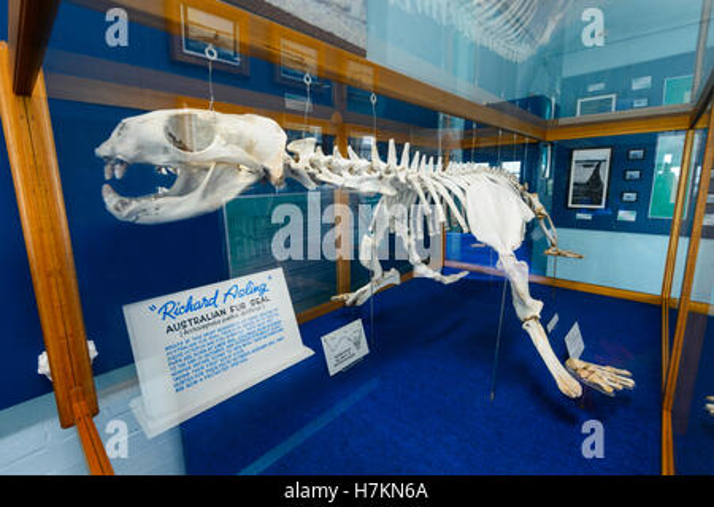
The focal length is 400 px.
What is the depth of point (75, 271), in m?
0.487
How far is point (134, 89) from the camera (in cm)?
48.3
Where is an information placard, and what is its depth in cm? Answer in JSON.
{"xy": [210, 346], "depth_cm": 55.9}
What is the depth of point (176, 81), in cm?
51.9
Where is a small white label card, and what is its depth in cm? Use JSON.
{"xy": [345, 346], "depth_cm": 75.3}
